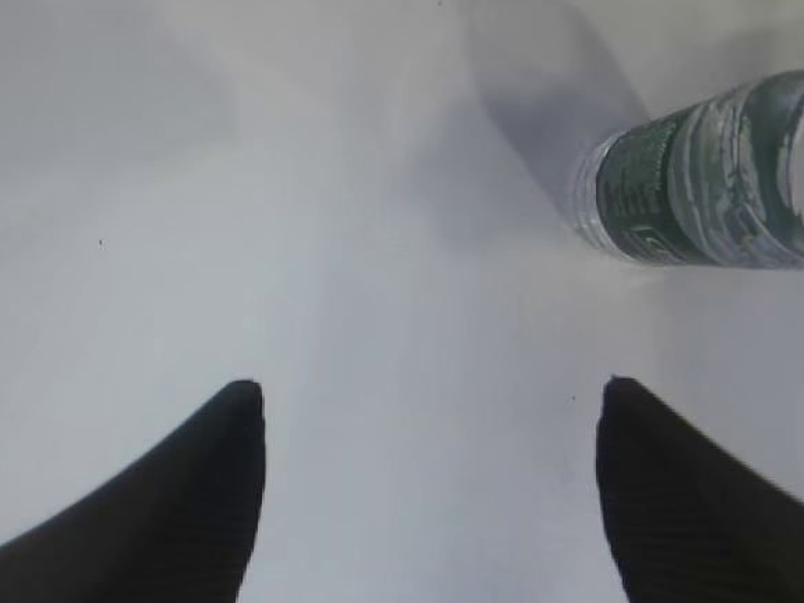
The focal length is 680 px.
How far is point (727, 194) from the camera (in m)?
0.192
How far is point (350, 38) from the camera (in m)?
0.276
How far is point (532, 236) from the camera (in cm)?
28.8
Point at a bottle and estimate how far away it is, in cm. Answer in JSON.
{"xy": [747, 178], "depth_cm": 18.5}
